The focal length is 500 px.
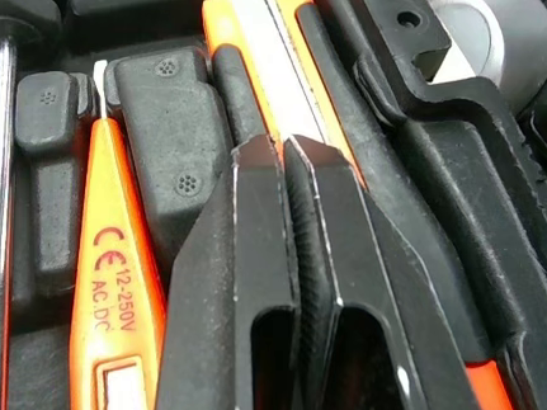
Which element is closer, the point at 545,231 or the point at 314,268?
the point at 314,268

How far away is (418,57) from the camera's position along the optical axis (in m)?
0.106

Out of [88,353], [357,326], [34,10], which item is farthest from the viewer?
[34,10]

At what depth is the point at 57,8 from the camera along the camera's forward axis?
11.9 cm

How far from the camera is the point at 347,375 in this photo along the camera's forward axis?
66 millimetres

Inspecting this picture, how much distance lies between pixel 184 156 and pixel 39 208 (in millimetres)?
31

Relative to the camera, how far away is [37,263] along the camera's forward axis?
94 mm

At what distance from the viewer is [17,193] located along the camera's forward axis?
10.0cm

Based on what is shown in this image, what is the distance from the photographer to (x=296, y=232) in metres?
0.078

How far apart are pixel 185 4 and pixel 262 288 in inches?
3.69

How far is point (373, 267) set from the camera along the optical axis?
0.065 metres

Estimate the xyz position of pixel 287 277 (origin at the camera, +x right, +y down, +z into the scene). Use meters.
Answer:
(0.002, 0.009, 0.063)

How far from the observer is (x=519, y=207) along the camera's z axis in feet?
0.310

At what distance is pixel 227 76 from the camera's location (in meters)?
0.112

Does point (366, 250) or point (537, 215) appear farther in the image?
point (537, 215)

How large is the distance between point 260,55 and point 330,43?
0.018 meters

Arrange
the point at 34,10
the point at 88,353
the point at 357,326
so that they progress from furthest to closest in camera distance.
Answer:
the point at 34,10
the point at 88,353
the point at 357,326

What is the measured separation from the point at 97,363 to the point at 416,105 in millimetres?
77

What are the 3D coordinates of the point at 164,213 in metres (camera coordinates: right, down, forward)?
(-0.021, 0.002, 0.094)

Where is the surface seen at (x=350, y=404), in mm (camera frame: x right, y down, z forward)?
(10, 25, 66)

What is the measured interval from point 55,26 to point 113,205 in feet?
0.172

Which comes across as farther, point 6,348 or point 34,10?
point 34,10

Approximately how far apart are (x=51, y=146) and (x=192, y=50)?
1.49 inches
